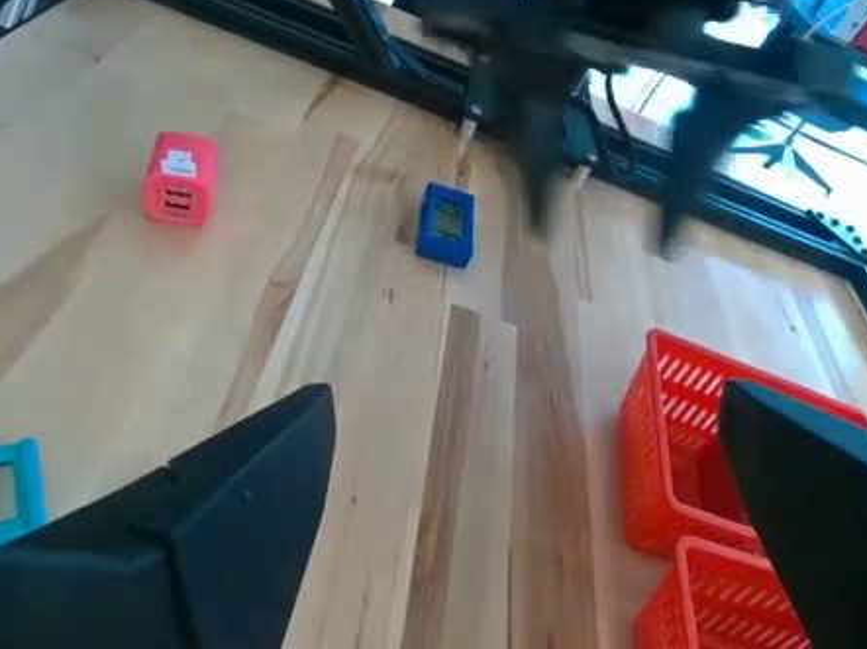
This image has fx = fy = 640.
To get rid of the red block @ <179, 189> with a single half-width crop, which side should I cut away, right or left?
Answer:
Left.
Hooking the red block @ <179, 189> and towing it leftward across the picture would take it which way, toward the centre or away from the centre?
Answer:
Away from the centre.
